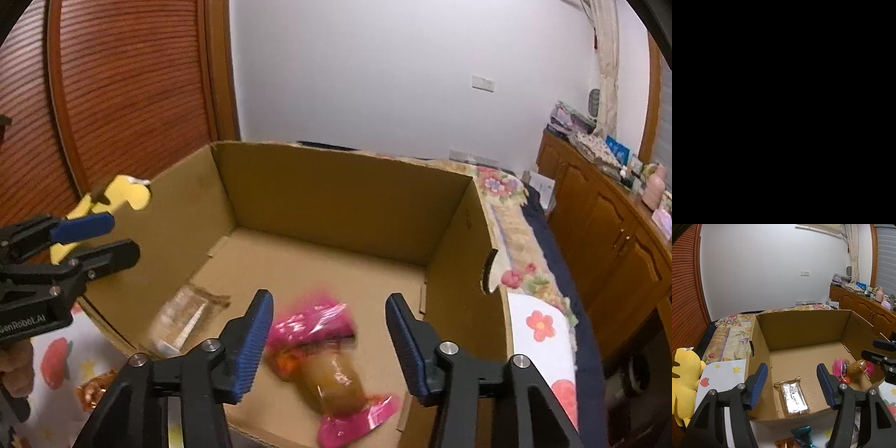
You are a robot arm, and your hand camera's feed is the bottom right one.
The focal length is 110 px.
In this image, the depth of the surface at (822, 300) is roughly 2089 mm.
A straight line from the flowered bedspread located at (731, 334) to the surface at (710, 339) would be 197 mm long.
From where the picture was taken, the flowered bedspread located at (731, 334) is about 847 mm away.
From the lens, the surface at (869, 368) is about 167 mm away.
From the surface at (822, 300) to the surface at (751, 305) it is 1465 mm.
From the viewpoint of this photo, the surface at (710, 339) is 736 mm away.
